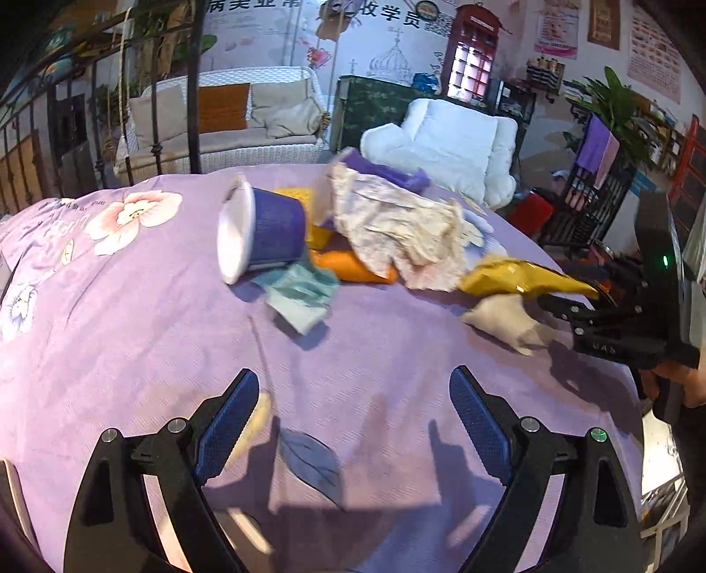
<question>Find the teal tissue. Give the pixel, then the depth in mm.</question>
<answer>[300, 291], 191 millimetres</answer>
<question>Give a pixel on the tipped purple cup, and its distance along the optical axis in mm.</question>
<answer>[265, 233], 189 millimetres</answer>
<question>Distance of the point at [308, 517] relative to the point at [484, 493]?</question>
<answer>102 millimetres.</answer>
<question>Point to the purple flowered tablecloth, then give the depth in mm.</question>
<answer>[133, 317], 165 millimetres</answer>
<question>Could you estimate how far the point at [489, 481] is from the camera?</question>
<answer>122 millimetres.</answer>
